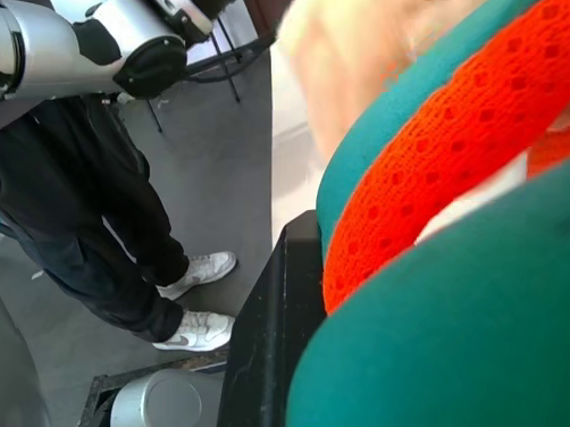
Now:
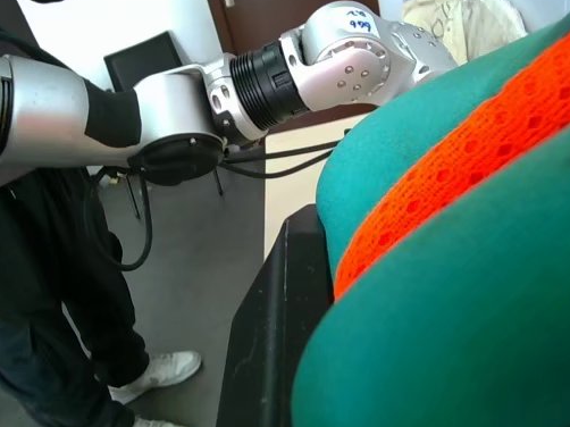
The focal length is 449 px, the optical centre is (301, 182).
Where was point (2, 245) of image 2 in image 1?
[38, 169]
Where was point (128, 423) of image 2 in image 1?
[178, 315]
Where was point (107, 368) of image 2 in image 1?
[152, 270]
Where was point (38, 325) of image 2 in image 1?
[84, 238]
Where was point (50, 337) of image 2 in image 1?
[97, 248]
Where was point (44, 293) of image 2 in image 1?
[85, 209]
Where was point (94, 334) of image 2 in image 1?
[136, 242]
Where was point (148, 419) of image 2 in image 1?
[195, 311]
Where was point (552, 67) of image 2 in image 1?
moved
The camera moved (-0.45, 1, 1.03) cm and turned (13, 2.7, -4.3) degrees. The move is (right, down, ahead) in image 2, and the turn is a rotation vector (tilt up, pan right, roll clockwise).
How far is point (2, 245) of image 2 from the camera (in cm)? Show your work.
In image 1: (38, 169)
Lens distortion: small
With the camera's turn undone = (38, 169) rotated by (-13, -2.7, 4.3) degrees = (2, 251)
Parallax in y = 251 - 245 = 6 px, too small to triangulate
Estimated depth ≈ 76.1 cm
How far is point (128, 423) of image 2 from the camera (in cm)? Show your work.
In image 1: (178, 315)
Lens distortion: small
With the camera's turn undone = (178, 315) rotated by (-13, -2.7, 4.3) degrees = (126, 427)
Parallax in y = 427 - 423 = 4 px, too small to triangulate
Estimated depth ≈ 99.9 cm
